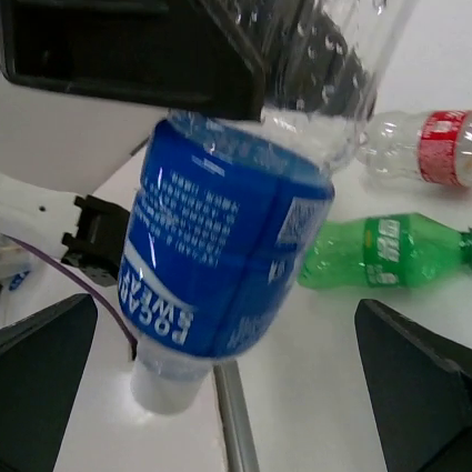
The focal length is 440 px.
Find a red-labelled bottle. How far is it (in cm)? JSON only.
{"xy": [454, 142], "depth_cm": 33.6}
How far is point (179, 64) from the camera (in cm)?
12.7
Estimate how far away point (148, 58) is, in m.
0.13
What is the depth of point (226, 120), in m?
0.13
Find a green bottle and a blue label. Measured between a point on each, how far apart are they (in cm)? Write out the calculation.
Green bottle: pixel (394, 249), depth ≈ 33.6 cm
Blue label: pixel (221, 249), depth ≈ 14.2 cm
Gap across the image ≈ 12.4 cm
Depth gap = 33.6 - 14.2 = 19.4 cm
Total distance = √(gap across the image² + depth gap²) = √(12.4² + 19.4²) = 23.0 cm
